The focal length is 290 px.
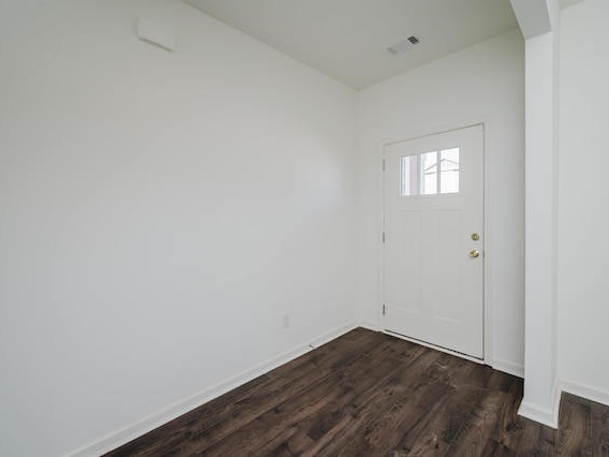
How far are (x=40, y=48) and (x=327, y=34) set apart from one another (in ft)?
6.42

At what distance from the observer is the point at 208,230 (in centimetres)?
212

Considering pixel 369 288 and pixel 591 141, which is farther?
pixel 369 288

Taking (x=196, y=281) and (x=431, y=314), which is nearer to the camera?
(x=196, y=281)

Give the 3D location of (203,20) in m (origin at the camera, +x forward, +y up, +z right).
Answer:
(2.07, 1.51, -0.74)

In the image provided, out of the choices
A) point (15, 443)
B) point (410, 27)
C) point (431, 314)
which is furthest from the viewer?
point (431, 314)

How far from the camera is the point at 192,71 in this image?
6.61 feet

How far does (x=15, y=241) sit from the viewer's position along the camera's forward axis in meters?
1.36

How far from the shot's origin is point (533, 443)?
5.61 feet

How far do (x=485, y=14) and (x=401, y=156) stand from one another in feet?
4.22

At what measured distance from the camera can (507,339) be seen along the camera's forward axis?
98.6 inches

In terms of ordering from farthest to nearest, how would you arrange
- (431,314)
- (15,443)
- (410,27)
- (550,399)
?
1. (431,314)
2. (410,27)
3. (550,399)
4. (15,443)

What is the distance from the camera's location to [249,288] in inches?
93.9

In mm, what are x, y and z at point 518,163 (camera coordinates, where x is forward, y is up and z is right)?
(2436, 533, 1750)

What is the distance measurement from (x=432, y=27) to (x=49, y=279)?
10.3 ft

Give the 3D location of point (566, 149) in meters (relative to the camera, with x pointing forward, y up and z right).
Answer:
(2.22, 0.59, 1.94)

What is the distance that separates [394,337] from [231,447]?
6.90 ft

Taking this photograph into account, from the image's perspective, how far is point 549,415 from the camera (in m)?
1.87

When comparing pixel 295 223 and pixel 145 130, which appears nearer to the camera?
pixel 145 130

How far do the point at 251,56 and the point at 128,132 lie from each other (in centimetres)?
127

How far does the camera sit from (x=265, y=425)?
1839 millimetres

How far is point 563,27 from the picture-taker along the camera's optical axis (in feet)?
7.30

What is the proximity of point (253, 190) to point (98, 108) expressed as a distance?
1.16 m
